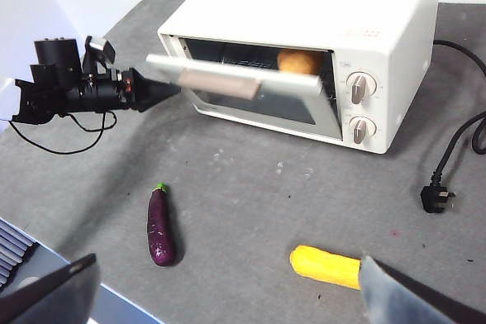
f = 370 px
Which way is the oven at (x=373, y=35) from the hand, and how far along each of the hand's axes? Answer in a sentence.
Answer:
It needs 162 millimetres right, 83 millimetres up and 343 millimetres forward.
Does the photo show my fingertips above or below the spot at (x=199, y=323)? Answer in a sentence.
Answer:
In the photo, the fingertips are above the spot at (x=199, y=323).
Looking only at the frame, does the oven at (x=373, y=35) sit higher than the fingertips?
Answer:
Yes.
